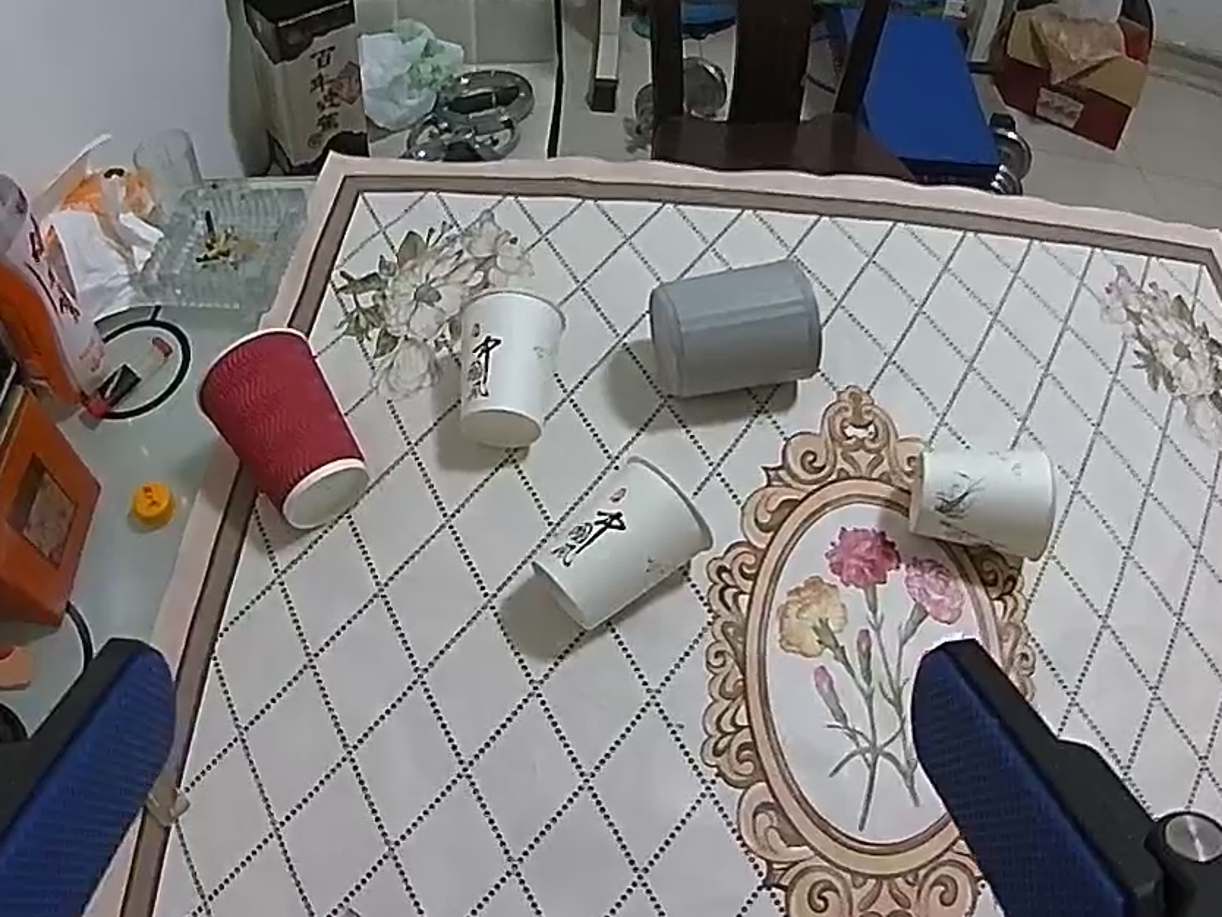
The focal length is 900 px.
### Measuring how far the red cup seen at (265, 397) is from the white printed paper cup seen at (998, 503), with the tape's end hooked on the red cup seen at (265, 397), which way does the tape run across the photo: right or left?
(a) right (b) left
a

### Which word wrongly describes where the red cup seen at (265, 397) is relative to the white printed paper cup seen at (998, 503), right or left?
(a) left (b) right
b

